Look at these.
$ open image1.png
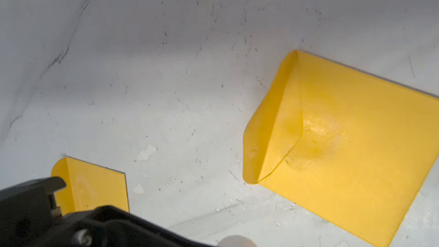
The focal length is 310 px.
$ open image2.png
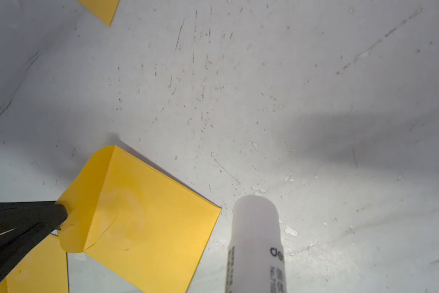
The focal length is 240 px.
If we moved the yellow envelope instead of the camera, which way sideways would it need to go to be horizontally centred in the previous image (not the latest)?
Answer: left
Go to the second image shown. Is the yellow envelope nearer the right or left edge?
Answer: left
